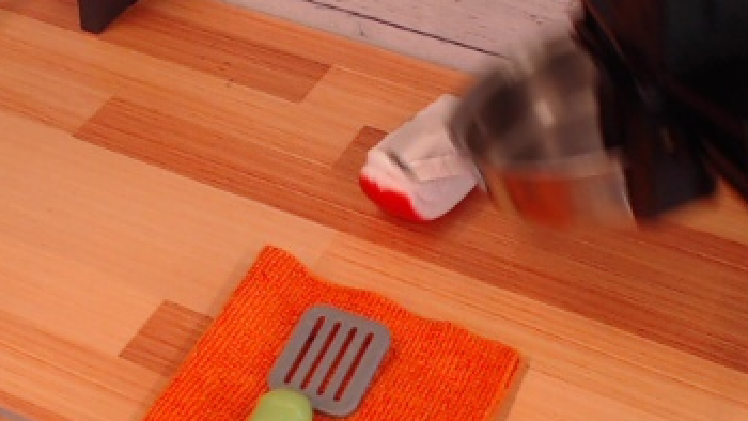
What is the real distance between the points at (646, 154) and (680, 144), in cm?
1.5
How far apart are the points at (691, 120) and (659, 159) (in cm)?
1.6
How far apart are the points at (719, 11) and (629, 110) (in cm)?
4.8
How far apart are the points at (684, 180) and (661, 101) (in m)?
0.034
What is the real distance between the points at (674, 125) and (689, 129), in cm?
0.6
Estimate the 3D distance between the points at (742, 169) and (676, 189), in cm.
3.5
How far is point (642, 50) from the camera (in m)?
0.369
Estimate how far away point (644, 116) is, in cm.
37.7
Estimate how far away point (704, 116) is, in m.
0.370
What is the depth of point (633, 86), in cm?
39.1
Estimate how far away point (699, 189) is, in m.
0.401
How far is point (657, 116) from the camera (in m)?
0.371
